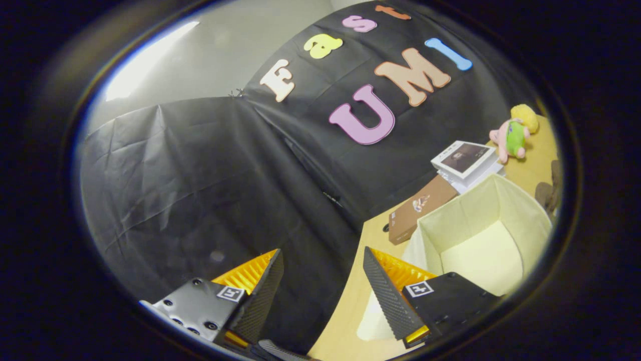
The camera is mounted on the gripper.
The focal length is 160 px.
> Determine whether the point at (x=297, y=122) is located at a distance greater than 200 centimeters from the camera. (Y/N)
N
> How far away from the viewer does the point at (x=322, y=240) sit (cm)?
It's roughly 79.6 centimeters from the lens.
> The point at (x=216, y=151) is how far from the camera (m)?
Roughly 0.654 meters.
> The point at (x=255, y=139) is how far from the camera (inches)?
The point at (x=255, y=139) sits about 33.4 inches away.
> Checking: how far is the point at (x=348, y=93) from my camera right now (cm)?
The depth is 75.7 centimeters.
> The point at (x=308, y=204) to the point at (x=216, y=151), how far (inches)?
It's about 22.4 inches.
